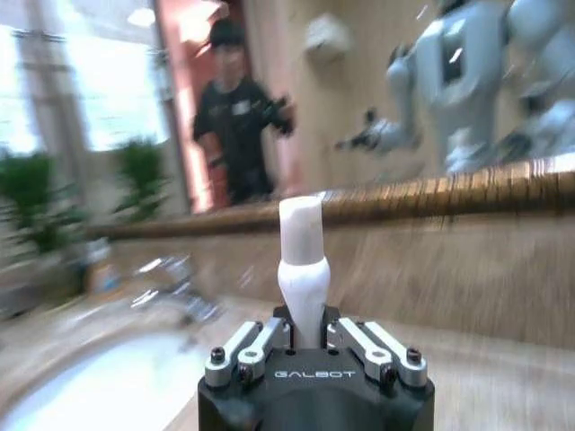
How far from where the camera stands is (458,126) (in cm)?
101.3

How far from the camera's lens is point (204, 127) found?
1.72m

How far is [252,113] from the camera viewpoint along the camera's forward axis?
1.62 metres

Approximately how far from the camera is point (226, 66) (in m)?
1.62
